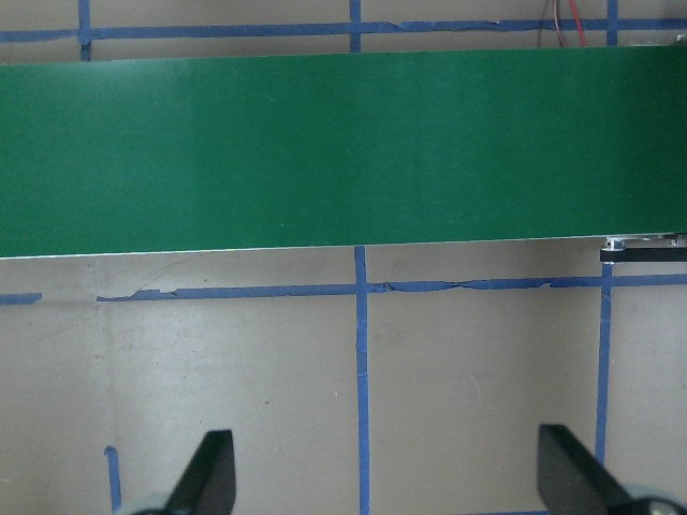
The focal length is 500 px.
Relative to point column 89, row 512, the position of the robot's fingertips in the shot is higher.
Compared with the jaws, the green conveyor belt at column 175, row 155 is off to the left.
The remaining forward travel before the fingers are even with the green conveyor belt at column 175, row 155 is 24.7 cm.
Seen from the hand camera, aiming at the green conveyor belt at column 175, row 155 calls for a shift up.
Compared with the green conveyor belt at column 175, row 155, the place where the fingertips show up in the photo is lower.
